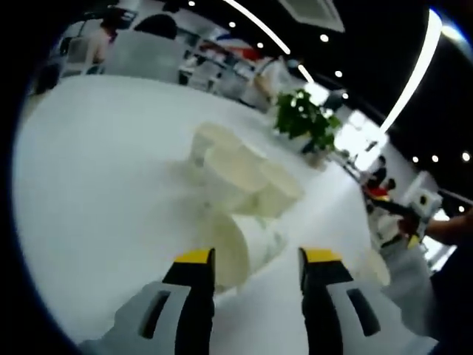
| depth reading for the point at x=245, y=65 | 460.6 cm. |
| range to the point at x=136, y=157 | 19.9 cm. |
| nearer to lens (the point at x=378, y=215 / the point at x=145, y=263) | The point at x=145, y=263. |
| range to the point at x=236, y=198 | 15.2 cm. |
